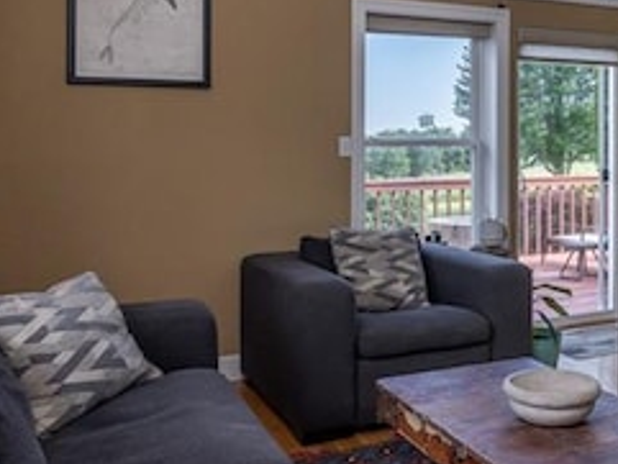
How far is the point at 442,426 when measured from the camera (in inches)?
92.2

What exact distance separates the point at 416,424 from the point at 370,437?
3.23ft

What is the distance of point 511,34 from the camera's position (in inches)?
188

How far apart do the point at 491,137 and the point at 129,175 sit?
2.04 meters

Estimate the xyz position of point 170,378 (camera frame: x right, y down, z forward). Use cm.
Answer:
(-41, 45, 280)

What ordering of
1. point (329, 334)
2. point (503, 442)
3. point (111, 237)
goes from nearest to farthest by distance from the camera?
point (503, 442) → point (329, 334) → point (111, 237)

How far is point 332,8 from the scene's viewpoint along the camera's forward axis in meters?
4.43

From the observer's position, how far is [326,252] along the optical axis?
13.3 feet

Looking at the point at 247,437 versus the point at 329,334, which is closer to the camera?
the point at 247,437

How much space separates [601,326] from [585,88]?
1547 mm

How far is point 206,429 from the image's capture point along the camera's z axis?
7.57 ft

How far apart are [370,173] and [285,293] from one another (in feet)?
4.49

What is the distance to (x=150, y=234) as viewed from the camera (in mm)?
4261

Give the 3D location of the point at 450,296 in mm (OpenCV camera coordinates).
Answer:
(670, 298, 3852)

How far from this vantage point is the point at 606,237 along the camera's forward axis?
520cm

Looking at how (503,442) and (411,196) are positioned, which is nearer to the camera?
(503,442)

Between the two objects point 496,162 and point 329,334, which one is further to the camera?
point 496,162

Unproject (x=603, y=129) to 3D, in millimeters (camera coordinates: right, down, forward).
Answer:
(1923, -665, 5117)

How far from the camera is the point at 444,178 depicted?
4870mm

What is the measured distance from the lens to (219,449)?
2.18m

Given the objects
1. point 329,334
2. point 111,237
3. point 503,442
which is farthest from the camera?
point 111,237

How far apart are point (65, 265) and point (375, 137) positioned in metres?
1.71

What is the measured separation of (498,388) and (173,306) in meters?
1.19
